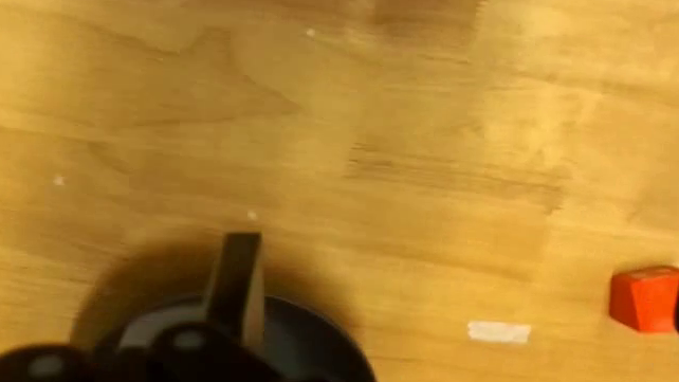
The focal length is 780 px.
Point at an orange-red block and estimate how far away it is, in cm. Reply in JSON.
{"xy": [644, 288], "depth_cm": 46.7}
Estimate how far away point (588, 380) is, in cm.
49.3
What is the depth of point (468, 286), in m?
0.47
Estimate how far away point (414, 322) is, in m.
0.47
